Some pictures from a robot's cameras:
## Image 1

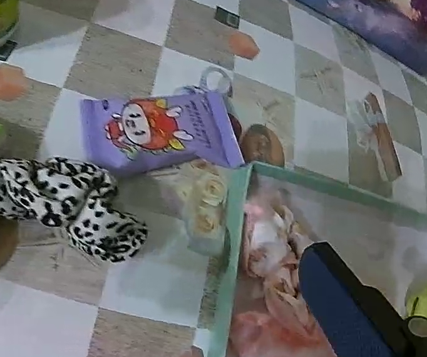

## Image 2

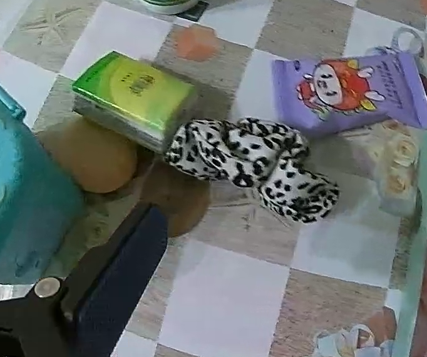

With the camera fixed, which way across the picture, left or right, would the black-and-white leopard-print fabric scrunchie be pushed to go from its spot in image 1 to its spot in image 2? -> right
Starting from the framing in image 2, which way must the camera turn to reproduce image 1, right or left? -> right
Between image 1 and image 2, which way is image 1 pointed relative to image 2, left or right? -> right
